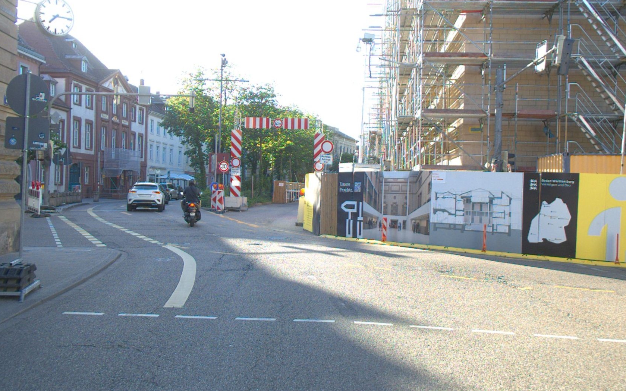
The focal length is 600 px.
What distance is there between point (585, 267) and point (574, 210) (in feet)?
6.37

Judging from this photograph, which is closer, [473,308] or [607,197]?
[473,308]

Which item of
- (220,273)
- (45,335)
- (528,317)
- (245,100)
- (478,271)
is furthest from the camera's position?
(245,100)

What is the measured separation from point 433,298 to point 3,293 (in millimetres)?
5783

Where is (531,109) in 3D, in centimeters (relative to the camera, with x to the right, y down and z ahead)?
(806, -304, 2226)

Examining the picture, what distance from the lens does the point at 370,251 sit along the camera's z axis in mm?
14747

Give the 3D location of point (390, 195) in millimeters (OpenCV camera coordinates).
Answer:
(2273, -16, 17678)

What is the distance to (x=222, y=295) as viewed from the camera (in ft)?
28.4

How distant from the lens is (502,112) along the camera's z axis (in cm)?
2226

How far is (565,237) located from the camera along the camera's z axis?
14718 millimetres

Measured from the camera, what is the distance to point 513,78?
79.2ft

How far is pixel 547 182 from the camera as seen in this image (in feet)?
47.7

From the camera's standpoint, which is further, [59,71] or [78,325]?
[59,71]

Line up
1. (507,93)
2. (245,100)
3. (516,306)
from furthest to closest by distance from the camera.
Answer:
(245,100), (507,93), (516,306)

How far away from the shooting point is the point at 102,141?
202 feet

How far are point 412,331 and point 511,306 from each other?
2492 mm

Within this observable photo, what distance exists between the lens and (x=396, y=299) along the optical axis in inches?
334

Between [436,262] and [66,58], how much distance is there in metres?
54.5

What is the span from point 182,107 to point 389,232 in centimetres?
3796

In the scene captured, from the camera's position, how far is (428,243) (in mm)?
16418

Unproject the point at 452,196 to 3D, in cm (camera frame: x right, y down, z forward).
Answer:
(377, 4, 1631)

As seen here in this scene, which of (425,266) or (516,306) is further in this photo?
(425,266)

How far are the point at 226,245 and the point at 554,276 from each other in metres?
8.02
